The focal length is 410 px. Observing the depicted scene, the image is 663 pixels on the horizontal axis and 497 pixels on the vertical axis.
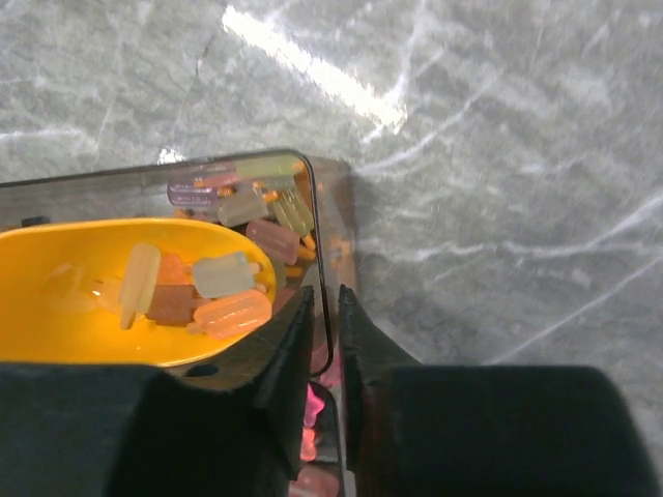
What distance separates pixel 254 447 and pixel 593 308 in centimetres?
15.6

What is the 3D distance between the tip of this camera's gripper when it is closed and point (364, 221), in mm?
52

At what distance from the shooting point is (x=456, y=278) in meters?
0.182

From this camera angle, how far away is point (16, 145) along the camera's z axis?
231mm

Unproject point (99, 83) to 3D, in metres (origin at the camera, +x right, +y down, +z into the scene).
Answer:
(-0.125, -0.085, 0.211)

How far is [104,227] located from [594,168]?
0.625 feet

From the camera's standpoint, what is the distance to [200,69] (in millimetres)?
196

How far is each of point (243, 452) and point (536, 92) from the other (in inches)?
6.50

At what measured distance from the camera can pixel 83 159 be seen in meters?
0.221

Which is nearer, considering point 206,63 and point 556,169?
point 556,169

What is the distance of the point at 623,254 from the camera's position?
16.4 centimetres

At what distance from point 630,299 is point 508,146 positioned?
0.265ft

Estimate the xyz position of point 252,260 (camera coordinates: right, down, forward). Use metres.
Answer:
(-0.033, 0.005, 0.155)

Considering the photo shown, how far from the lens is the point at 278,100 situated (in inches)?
7.43

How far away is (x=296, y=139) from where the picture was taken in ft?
0.622

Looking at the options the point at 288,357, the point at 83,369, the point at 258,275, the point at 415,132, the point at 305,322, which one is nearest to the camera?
the point at 83,369

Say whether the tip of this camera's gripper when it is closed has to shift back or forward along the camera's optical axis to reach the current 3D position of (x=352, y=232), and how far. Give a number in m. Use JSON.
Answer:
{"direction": "forward", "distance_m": 0.041}

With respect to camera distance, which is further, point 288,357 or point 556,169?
point 556,169

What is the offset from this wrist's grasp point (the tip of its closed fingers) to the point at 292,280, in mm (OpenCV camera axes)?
(-17, -3, 44)

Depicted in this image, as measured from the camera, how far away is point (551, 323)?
0.175m

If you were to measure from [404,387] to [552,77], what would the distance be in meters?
0.165

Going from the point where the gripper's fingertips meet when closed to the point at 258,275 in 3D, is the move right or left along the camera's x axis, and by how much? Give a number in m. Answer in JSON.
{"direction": "left", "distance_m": 0.026}

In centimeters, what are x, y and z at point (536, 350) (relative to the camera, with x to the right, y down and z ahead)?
(8.7, 4.6, 17.9)

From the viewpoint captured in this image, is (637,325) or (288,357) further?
(637,325)

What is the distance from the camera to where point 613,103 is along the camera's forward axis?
156 millimetres

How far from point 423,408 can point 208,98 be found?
196 millimetres

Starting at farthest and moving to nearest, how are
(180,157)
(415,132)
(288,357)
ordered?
(180,157), (415,132), (288,357)
